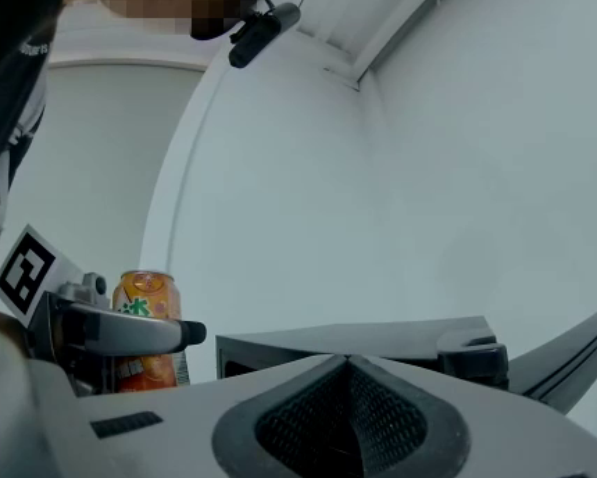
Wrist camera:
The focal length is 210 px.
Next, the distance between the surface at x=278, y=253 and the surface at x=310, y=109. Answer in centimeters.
89.5
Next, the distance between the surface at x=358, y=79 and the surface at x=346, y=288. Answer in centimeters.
157.2
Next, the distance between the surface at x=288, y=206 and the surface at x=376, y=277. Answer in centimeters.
53.4
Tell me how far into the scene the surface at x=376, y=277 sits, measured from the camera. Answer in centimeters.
95.2
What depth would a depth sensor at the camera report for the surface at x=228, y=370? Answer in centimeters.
25.9
